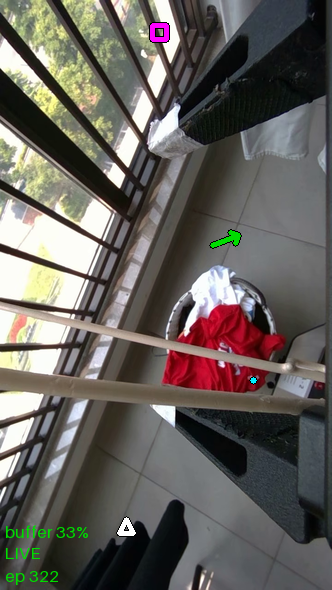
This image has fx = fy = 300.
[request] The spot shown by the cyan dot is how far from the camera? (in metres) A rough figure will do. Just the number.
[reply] 0.90
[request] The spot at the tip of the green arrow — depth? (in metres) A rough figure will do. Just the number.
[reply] 1.34
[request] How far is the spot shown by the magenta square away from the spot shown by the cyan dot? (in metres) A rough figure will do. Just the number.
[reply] 1.20
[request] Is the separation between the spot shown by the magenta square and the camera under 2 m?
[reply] yes
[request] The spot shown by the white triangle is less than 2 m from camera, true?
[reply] yes
